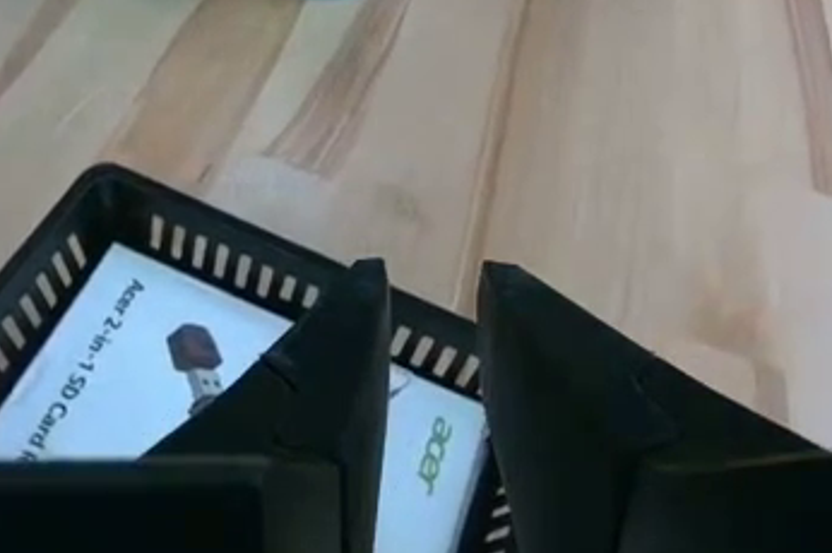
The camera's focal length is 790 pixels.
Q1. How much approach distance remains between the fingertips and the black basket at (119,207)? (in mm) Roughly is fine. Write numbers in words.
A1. one hundred six millimetres

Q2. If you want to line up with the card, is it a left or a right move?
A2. left

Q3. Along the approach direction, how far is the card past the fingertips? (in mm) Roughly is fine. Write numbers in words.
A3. eighty-two millimetres

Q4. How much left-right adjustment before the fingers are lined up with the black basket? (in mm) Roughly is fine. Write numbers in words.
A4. eighty-two millimetres to the left

